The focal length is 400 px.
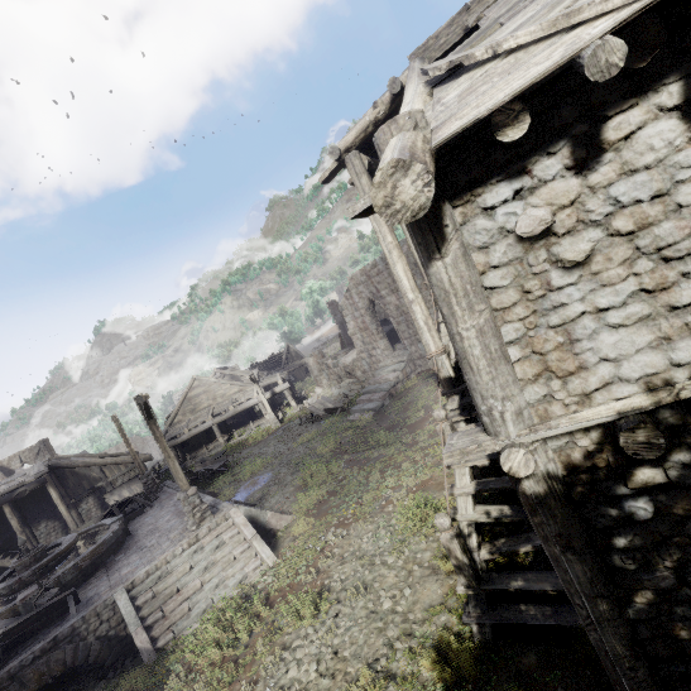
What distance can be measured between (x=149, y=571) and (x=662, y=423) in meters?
12.9

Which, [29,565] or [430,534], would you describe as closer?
[430,534]

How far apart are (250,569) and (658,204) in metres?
12.7

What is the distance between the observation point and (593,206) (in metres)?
3.64

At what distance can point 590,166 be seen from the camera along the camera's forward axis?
357cm

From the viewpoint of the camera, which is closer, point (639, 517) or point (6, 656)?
point (639, 517)

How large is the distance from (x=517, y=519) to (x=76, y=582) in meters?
14.0

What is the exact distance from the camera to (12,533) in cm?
2429

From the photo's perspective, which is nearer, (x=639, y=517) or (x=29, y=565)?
(x=639, y=517)

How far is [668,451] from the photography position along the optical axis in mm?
3771

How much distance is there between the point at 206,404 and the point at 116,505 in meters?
17.6

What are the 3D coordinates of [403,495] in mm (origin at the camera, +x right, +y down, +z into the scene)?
(1697, 4478, 12266)

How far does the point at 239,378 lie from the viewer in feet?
162

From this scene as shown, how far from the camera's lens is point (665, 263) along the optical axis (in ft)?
11.5

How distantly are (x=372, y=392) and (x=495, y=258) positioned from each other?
21.1 meters

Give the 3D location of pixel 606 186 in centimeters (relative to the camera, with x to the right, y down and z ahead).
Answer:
(222, -136, 356)

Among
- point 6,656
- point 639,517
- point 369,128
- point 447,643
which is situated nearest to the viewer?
point 639,517

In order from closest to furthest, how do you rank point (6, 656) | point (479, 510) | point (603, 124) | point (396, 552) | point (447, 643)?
point (603, 124) < point (447, 643) < point (479, 510) < point (396, 552) < point (6, 656)

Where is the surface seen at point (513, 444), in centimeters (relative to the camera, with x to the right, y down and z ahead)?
(166, 98, 415)

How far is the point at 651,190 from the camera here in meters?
3.45

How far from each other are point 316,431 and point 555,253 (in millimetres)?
21448

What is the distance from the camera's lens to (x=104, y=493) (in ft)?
90.0

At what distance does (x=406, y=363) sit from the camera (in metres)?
25.0
